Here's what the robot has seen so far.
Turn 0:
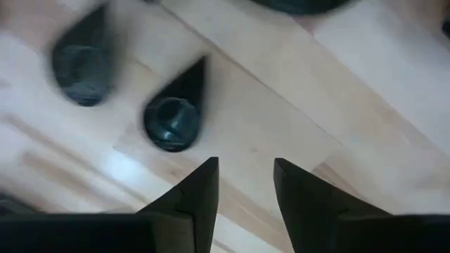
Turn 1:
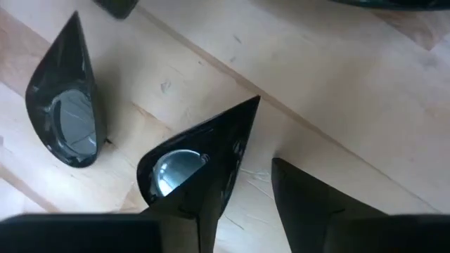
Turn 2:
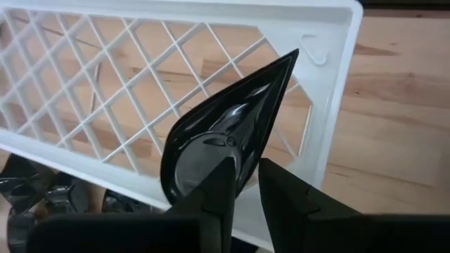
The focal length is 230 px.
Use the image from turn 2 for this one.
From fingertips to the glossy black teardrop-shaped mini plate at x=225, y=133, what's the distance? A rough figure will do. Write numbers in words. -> twenty millimetres
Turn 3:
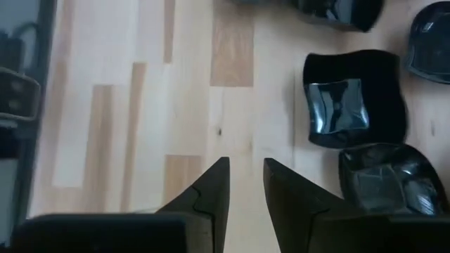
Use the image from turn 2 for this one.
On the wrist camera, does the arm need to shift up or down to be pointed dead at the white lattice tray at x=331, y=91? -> up
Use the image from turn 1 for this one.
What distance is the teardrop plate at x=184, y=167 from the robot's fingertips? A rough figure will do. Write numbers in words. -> twenty-nine millimetres
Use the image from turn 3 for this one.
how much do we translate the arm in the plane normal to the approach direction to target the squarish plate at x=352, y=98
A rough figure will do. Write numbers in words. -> right one hundred six millimetres and up seven millimetres
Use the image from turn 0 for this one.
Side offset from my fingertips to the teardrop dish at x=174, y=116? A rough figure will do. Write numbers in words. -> left fifty-one millimetres
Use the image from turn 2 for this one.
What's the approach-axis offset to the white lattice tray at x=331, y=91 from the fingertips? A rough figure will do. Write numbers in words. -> thirty millimetres
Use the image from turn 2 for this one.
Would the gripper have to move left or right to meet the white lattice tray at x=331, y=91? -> right
